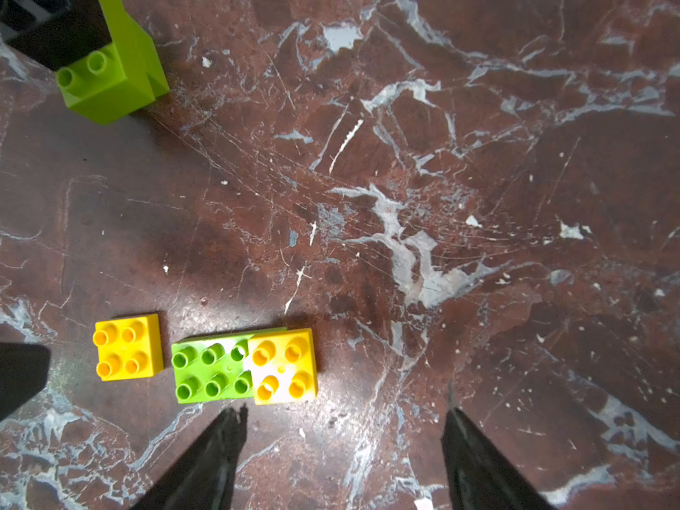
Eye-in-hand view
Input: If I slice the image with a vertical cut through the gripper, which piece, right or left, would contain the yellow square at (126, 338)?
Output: left
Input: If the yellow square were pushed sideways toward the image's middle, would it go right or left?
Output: right
